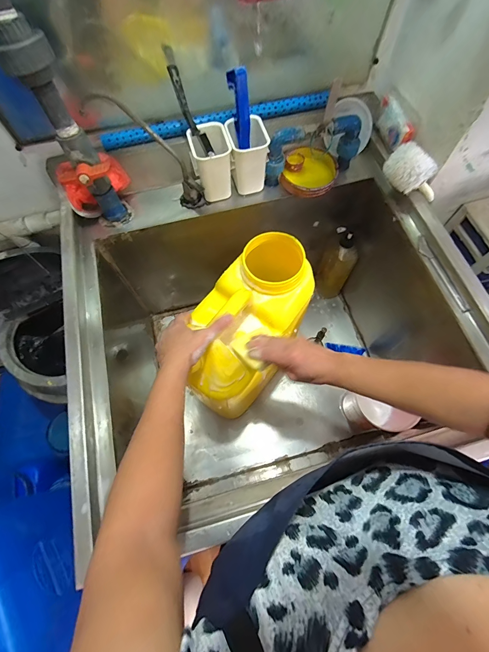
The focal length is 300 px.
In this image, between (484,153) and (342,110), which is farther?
(342,110)

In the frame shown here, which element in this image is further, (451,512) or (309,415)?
(309,415)

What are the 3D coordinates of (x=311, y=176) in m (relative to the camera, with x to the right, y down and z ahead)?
(0.151, -0.334, 0.680)

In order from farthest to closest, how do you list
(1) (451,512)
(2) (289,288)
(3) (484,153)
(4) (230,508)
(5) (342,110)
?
1. (5) (342,110)
2. (3) (484,153)
3. (2) (289,288)
4. (4) (230,508)
5. (1) (451,512)

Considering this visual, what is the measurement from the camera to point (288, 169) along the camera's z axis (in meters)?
0.67

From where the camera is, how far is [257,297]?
0.56 metres

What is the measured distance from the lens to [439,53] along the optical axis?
52.3cm

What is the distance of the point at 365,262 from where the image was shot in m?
0.88

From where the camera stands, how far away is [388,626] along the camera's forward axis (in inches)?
5.83

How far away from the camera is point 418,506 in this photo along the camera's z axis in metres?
0.22

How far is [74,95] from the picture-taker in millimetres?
599

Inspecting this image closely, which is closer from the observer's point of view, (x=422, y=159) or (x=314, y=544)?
(x=314, y=544)

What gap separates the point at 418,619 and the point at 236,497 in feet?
1.07

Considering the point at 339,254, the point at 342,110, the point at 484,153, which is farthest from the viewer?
the point at 339,254

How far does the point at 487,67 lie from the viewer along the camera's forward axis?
0.45 m

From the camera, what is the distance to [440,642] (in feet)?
0.45

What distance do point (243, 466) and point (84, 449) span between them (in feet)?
1.58

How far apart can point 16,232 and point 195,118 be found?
517 mm

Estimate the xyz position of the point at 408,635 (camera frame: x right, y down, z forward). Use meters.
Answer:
(0.076, 0.144, 0.142)

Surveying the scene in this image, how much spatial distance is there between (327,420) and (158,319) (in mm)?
605

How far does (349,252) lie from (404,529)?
72.3 centimetres

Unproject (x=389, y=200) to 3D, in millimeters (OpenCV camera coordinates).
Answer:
(312, -270, 655)

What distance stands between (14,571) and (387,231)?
1006 mm
